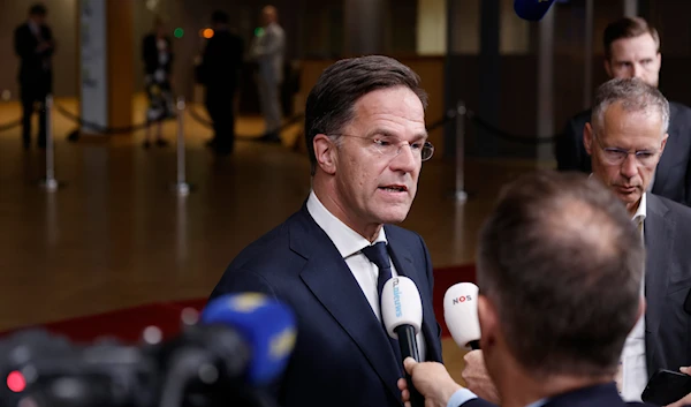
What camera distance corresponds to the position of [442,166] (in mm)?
13383

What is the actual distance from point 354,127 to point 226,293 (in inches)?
20.8

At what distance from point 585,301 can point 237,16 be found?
25.3 meters

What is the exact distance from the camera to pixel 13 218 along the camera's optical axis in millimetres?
9195

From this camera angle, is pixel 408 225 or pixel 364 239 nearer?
pixel 364 239

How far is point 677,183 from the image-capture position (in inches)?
166

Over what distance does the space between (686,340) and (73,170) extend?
10.6 m

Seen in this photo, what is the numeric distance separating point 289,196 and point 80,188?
230cm

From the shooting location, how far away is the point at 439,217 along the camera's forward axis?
9.45 meters

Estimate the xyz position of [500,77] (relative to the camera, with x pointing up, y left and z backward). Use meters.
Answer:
(1.64, -2.03, -13.92)

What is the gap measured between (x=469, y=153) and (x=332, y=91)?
38.4 feet

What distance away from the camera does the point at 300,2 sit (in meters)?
25.3

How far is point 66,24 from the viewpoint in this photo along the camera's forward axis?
88.2ft

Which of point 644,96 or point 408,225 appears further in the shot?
point 408,225

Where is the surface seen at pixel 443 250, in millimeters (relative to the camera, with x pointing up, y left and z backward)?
(-351, -731, -7906)

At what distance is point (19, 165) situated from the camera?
12.9 meters

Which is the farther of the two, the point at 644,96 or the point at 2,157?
the point at 2,157

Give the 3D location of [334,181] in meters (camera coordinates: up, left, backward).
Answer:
(0.05, 0.03, -2.65)

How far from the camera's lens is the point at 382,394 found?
7.85ft

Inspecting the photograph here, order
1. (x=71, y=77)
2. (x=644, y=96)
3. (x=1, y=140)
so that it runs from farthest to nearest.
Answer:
(x=71, y=77), (x=1, y=140), (x=644, y=96)

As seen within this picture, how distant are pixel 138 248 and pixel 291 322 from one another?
23.3ft

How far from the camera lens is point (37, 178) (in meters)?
11.8

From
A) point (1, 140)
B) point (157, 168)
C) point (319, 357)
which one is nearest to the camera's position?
point (319, 357)
